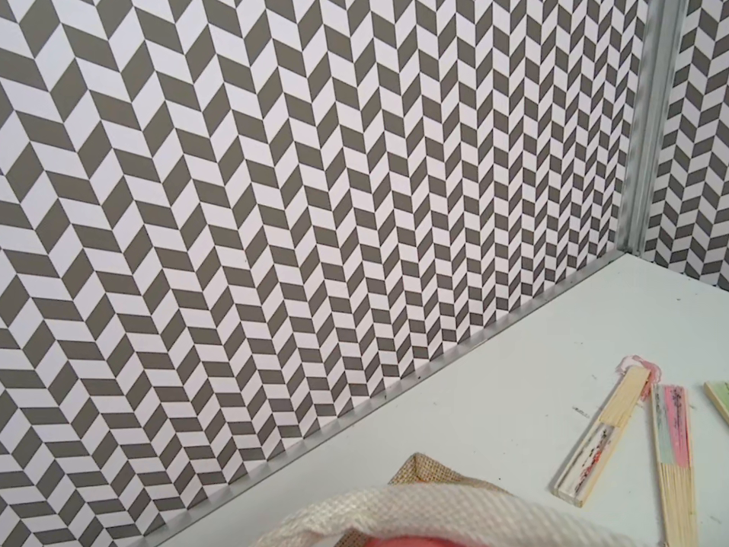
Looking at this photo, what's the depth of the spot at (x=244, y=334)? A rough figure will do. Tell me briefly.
508 mm or so.

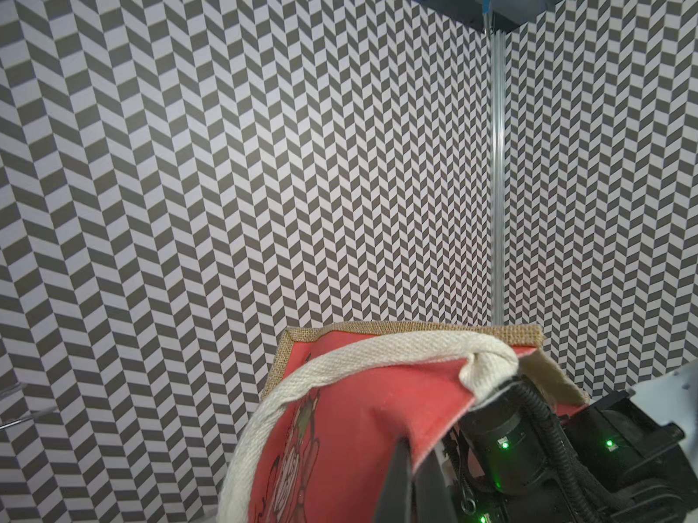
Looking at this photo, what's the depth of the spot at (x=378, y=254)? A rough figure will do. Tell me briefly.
700 mm or so.

